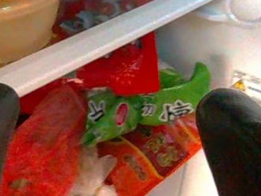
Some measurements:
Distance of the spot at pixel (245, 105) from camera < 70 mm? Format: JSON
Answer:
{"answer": false}
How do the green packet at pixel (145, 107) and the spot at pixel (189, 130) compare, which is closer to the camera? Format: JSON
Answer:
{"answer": "green packet at pixel (145, 107)"}
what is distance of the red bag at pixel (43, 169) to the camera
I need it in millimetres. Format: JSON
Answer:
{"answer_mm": 320}
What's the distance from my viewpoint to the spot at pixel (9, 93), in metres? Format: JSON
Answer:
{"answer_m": 0.094}
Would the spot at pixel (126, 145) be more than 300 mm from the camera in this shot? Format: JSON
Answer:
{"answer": true}
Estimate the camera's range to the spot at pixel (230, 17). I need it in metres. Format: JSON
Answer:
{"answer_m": 0.390}
